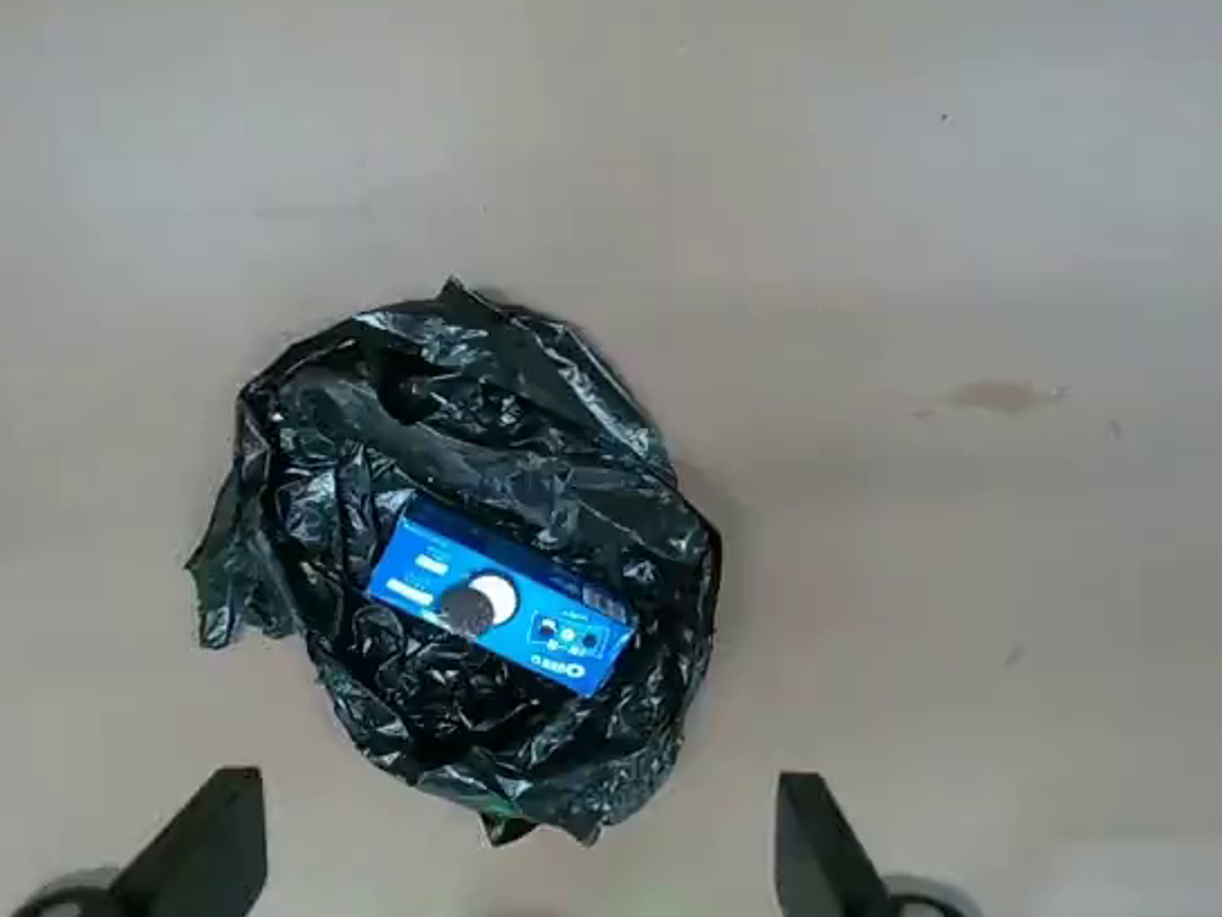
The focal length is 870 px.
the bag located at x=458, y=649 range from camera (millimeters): 648
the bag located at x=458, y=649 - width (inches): 14.5
